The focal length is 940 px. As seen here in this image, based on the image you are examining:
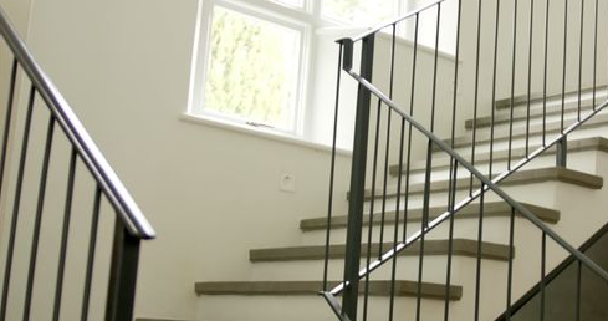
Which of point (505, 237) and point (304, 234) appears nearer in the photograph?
point (505, 237)

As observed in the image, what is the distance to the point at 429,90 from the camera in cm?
541

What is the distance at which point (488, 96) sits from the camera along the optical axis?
5.73m

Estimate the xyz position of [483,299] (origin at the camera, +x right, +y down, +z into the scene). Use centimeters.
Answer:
(68, 53, 349)

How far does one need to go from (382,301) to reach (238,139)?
1.60m

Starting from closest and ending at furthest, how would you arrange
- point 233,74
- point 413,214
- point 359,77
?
point 359,77 → point 413,214 → point 233,74

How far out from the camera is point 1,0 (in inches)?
120

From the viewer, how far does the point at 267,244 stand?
4.78 meters

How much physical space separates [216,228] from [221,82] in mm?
827

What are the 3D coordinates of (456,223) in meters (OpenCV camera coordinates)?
(0.63, 0.26, 3.85)

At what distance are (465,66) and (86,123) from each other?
233cm

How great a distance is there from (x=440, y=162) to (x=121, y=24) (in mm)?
1745

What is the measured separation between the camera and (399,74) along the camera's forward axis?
17.3 ft

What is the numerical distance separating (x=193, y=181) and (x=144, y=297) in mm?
605

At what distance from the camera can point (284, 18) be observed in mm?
5266

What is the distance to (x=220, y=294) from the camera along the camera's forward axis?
421 cm

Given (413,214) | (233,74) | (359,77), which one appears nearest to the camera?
(359,77)

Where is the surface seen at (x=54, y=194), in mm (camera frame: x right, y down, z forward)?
(-1042, 146, 4110)

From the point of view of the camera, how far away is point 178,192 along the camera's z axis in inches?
178

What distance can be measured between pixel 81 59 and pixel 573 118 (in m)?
2.39

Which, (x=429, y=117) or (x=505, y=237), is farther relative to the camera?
(x=429, y=117)

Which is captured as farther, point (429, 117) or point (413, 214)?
point (429, 117)

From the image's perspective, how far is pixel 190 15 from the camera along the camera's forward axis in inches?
186
